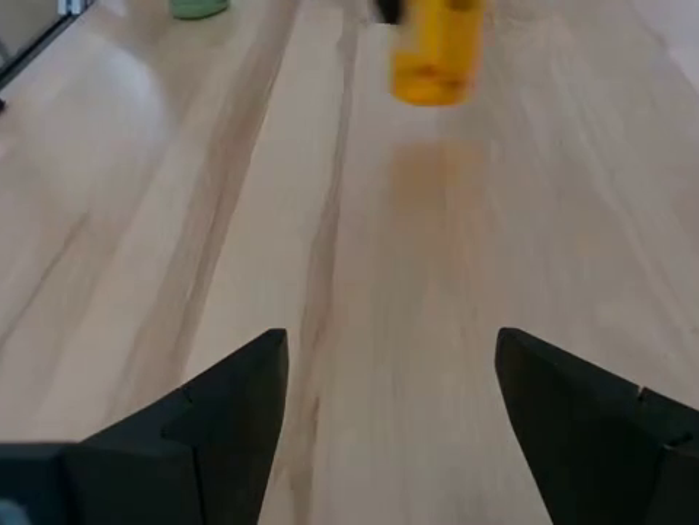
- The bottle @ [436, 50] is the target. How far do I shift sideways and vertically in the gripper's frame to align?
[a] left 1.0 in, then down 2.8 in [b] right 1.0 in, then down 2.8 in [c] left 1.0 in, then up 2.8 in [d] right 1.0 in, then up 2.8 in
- d
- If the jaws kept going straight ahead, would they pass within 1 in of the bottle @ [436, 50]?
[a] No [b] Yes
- a
